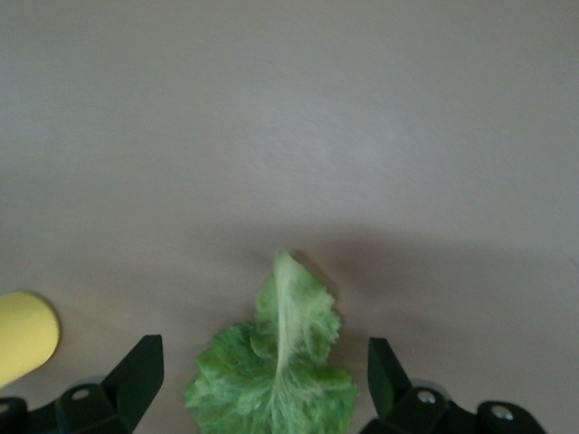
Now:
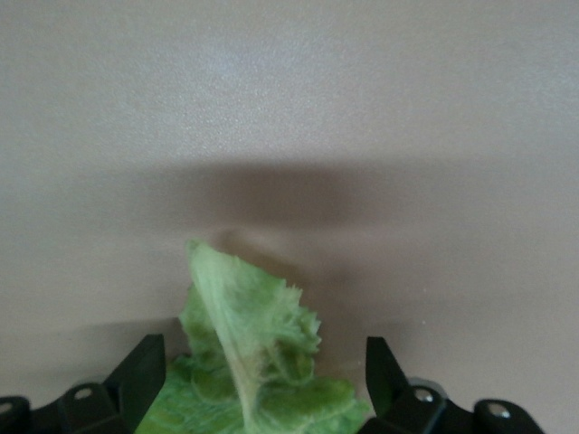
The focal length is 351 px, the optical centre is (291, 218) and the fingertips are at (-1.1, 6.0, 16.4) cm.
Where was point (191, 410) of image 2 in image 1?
[243, 359]
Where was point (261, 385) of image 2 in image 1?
[293, 353]
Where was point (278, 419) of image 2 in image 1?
[297, 378]
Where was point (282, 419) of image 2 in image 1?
[300, 379]
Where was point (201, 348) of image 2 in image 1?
[261, 319]
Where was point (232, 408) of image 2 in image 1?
[270, 365]
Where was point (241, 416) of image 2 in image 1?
[274, 370]
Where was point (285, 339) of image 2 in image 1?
[316, 327]
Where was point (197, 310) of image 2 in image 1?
[267, 294]
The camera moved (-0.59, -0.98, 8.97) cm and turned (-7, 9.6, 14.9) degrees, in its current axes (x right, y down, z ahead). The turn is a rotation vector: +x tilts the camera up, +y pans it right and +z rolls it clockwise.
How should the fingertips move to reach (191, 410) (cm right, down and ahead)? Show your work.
Same point in image 1: (243, 359)
Lens distortion: small
Corrected for the turn = (243, 359) rotated by (7, -9.6, -14.9) degrees = (218, 330)
Shift in y = 330 − 410 = -80 px
Pixels from centre = 330 − 218 = 112 px
Depth = (focal length × move down − pixels from centre × move ahead) / shift = (351 × (-0.98) − 112 × 8.97) / (-80) = (-343.98 − 1004.64) / (-80) = -1348.62 / (-80) = 16.9 cm
Right of the camera = (x − centre x) × depth / focal length = (191 − 291) × 16.9 / 351 = -4.8 cm
Down from the camera = (y − centre y) × depth / focal length = (410 − 218) × 16.9 / 351 = 9.2 cm
From the fingertips = (right, down, depth) − fingertips = (-4.8, 9.2, 16.9) − (-1.1, 6.0, 16.4) = (-3.7, 3.2, 0.5) cm
If I closed now, would that point be between the fingertips? no
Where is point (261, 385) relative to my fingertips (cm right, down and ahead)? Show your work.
Same point in image 1: (293, 353)
Lens distortion: small
Corrected for the turn = (293, 353) rotated by (7, -9.6, -14.9) degrees = (264, 309)
Shift in y = 309 − 385 = -76 px
Pixels from centre = 309 − 218 = 91 px
Depth = (focal length × move down − pixels from centre × move ahead) / shift = (351 × (-0.98) − 91 × 8.97) / (-76) = (-343.98 − 816.27) / (-76) = -1160.25 / (-76) = 15.3 cm
Right of the camera = (x − centre x) × depth / focal length = (261 − 291) × 15.3 / 351 = -1.3 cm
Down from the camera = (y − centre y) × depth / focal length = (385 − 218) × 15.3 / 351 = 7.3 cm
From the fingertips = (right, down, depth) − fingertips = (-1.3, 7.3, 15.3) − (-1.1, 6.0, 16.4) = (-0.2, 1.3, -1.1) cm
If I closed now, would that point be between the fingertips? maybe
